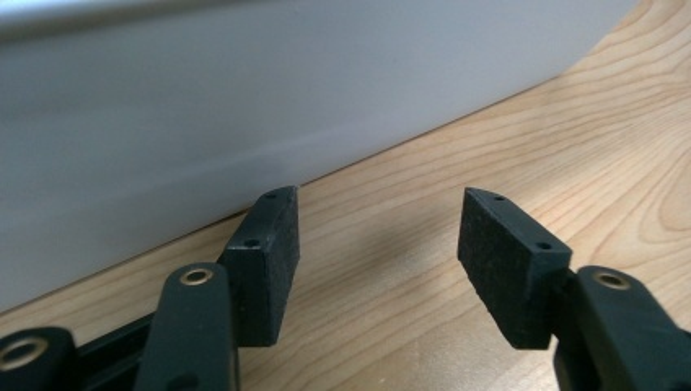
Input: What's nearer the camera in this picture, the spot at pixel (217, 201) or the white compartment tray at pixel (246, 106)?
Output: It looks like the white compartment tray at pixel (246, 106) is nearer.
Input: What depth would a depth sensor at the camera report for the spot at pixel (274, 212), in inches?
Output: It's roughly 3.5 inches from the lens.
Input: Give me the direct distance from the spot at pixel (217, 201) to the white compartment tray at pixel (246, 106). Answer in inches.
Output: About 1.8 inches, straight-line.
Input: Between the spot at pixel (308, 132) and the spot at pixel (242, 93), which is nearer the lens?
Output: The spot at pixel (242, 93) is in front.
